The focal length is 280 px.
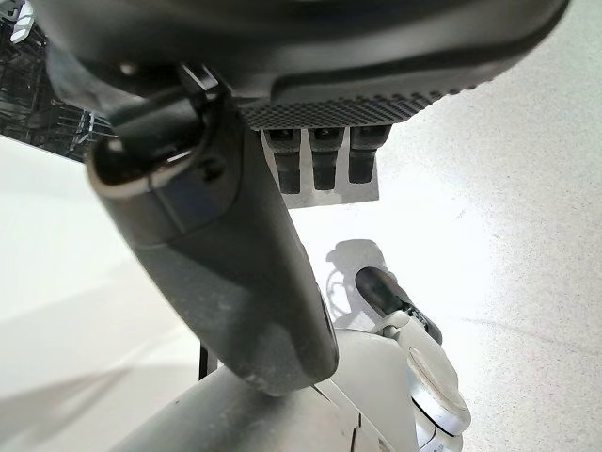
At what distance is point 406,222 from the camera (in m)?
0.63

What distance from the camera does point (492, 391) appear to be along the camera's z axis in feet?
1.81

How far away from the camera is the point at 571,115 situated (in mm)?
553

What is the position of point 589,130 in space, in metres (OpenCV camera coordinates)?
(0.558, -0.202, 0.541)

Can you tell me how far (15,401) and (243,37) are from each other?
484 mm

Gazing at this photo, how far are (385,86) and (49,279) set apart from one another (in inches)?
18.95

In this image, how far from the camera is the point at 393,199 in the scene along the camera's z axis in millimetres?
643

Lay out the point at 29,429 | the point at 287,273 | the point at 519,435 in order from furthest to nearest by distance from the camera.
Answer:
the point at 519,435, the point at 29,429, the point at 287,273

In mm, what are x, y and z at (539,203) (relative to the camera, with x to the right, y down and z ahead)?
(467, -61, 555)

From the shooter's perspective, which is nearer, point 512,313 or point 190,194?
point 190,194

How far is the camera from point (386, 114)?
79 mm

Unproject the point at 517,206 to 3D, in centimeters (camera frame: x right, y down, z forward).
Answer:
(43.3, -5.7, 56.6)

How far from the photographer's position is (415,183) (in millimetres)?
630

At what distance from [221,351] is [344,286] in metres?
0.61

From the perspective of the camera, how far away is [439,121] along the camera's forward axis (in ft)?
2.06

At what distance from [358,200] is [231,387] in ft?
2.00

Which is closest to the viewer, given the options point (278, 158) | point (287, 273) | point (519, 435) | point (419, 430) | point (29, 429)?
point (287, 273)

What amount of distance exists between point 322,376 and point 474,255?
598mm

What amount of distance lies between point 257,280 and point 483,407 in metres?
0.69

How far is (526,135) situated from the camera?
574 mm

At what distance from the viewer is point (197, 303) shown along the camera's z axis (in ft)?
0.20

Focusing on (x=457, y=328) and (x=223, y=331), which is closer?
(x=223, y=331)
